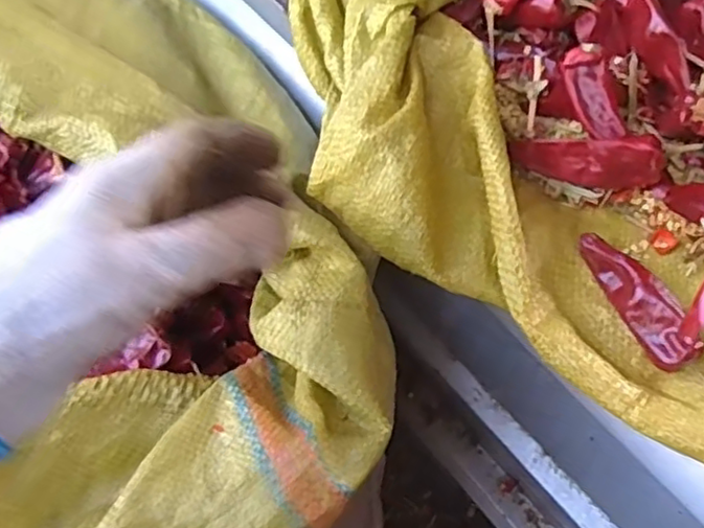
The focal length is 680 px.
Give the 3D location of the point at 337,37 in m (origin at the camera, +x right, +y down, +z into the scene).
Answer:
(-0.008, -0.137, 0.430)

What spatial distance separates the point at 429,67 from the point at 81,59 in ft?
0.849

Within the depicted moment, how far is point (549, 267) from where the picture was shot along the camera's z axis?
37.4 cm

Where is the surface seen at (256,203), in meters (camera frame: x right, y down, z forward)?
(-0.034, -0.022, 0.258)

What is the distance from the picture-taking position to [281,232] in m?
0.262

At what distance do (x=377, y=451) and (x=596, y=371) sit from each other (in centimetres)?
12.1

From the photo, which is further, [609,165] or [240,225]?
[609,165]

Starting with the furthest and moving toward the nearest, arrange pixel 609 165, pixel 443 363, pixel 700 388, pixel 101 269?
1. pixel 443 363
2. pixel 609 165
3. pixel 700 388
4. pixel 101 269

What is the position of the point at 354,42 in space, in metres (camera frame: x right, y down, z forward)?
(0.002, -0.130, 0.418)

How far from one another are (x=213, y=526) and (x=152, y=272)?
171 millimetres

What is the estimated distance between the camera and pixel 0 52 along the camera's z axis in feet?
1.632

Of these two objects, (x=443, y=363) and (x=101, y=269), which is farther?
(x=443, y=363)

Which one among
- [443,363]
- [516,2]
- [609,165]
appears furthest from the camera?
[443,363]

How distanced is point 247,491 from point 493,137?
229 millimetres

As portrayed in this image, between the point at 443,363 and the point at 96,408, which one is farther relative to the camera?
the point at 443,363

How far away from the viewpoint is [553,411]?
1.668 feet

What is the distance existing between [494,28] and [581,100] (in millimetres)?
78

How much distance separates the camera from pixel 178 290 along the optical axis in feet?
0.802

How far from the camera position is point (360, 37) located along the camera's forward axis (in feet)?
1.364

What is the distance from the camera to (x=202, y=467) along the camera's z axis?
0.361 meters

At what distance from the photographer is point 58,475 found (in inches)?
15.41

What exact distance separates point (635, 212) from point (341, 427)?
214 millimetres

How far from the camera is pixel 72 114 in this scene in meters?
0.471
